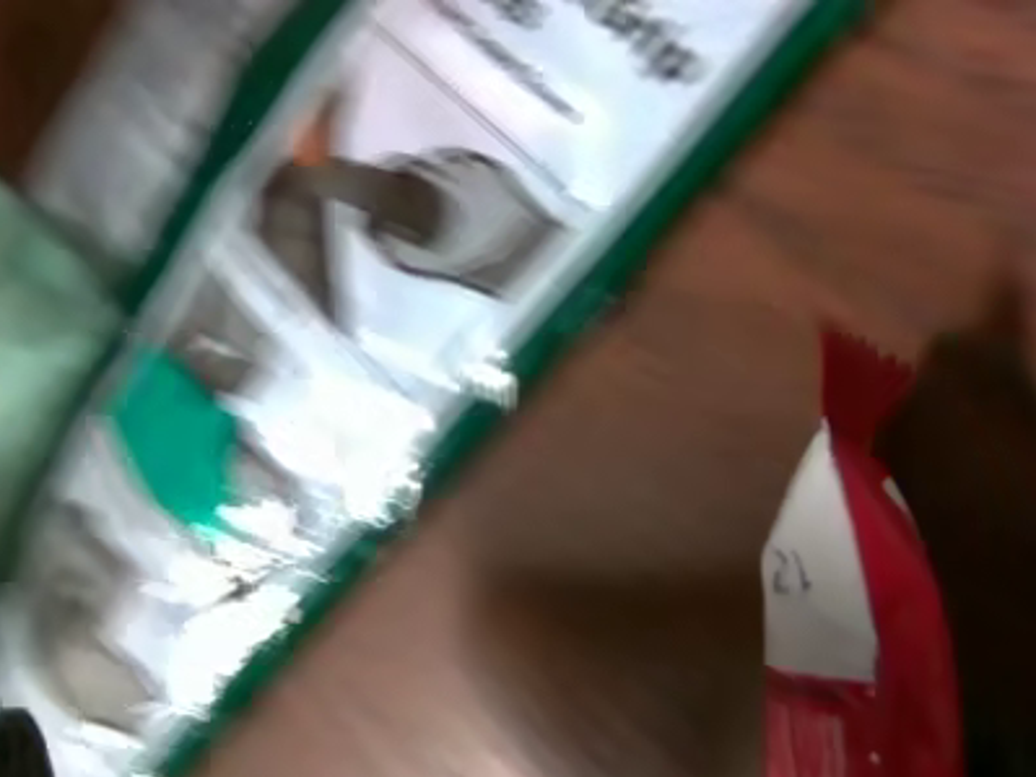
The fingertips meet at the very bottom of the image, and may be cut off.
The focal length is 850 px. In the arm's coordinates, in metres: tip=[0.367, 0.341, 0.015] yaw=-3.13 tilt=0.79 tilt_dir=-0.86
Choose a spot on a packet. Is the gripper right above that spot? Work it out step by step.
Packet: pixel (865, 770)
Spot straight below the gripper: (564, 736)
Error right in the picture: about 0.042 m
Error up in the picture: about 0.005 m (measured parallel to the ground, though from here the point appears below the landing spot)
Picture right, in the arm's axes = (cos(yaw), sin(yaw)) = (cos(-3.13), sin(-3.13)) = (-1.000, -0.012)
Picture up, in the arm's axes = (-sin(yaw), cos(yaw)) = (0.012, -1.000)
Move = error right * picture right + error up * picture up = 0.042 * (-1.000, -0.012) + 0.005 * (0.012, -1.000) = (-0.042, -0.006) m
Target = tip + move = (0.367, 0.341) + (-0.042, -0.006) = (0.325, 0.335) m
Length of the move = sqrt((-0.042)^2 + (-0.006)^2) = 0.042 m
Lined up (within 0.02 m)? 0.042 >= 0.02, so no
